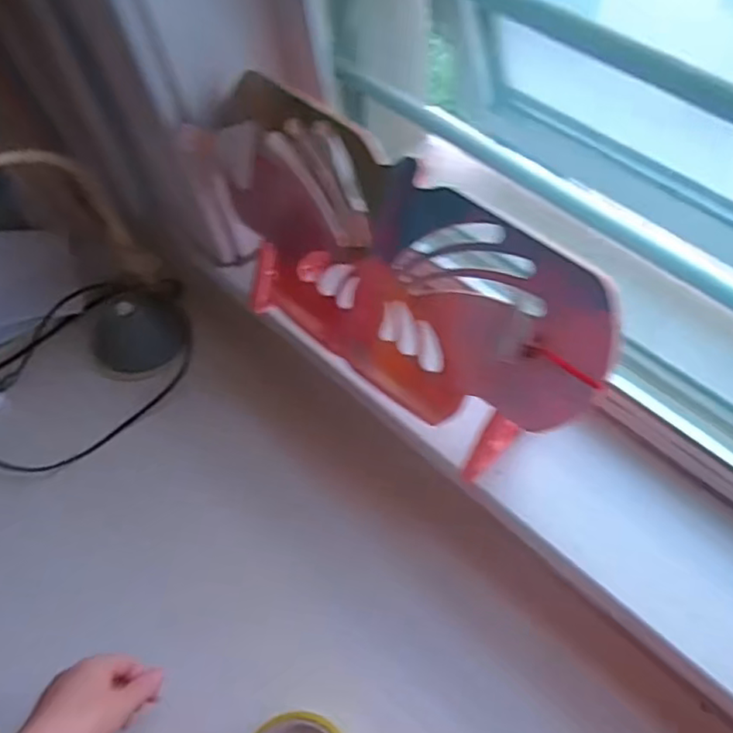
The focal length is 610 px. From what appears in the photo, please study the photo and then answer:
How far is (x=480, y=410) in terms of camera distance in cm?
53.5

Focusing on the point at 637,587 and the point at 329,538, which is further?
the point at 329,538

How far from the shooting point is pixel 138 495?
720 millimetres

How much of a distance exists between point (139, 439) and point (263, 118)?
397mm

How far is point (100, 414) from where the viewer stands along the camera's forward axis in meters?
0.80

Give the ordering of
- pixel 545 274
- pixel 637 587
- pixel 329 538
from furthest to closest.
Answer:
1. pixel 329 538
2. pixel 637 587
3. pixel 545 274

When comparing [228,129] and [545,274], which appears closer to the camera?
[545,274]

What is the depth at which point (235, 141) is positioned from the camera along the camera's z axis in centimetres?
62.7

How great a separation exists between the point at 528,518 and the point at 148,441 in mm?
473

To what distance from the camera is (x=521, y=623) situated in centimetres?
58.5

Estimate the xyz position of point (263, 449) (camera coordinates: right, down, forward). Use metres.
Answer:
(-0.120, 0.105, 0.743)

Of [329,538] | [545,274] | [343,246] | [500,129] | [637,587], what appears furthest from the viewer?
[500,129]

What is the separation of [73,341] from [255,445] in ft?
0.96

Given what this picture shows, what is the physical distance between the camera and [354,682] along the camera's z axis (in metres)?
0.58

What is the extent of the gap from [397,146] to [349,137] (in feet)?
0.90

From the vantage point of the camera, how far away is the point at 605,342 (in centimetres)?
41.9

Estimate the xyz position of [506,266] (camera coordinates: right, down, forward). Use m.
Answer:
(0.106, -0.071, 0.462)

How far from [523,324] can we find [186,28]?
392mm

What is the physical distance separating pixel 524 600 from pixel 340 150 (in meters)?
0.46

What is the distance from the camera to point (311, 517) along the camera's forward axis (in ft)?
2.26

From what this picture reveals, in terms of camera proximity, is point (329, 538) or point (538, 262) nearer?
point (538, 262)

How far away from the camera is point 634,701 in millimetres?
534

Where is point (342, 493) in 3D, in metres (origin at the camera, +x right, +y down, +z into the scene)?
(-0.025, 0.151, 0.699)
